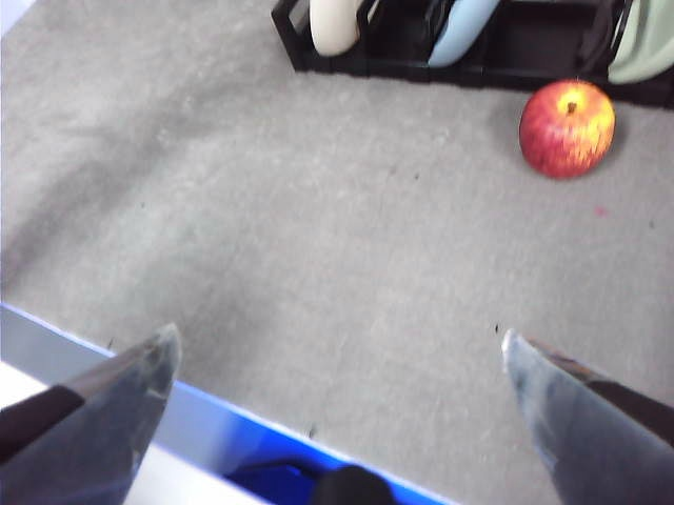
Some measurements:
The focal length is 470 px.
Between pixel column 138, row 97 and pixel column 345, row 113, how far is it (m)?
0.291 m
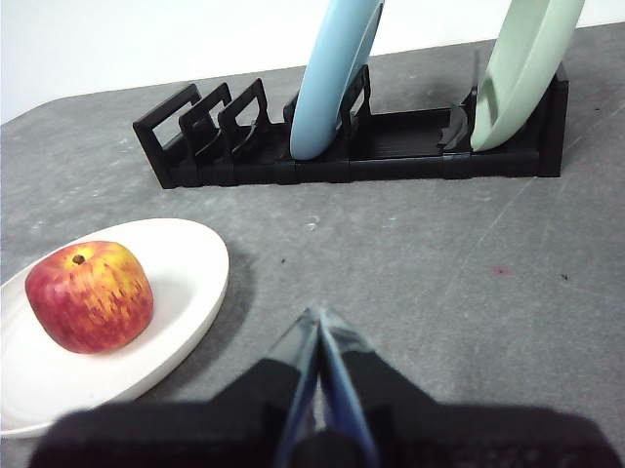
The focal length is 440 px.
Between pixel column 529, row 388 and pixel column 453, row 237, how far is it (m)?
0.127 m
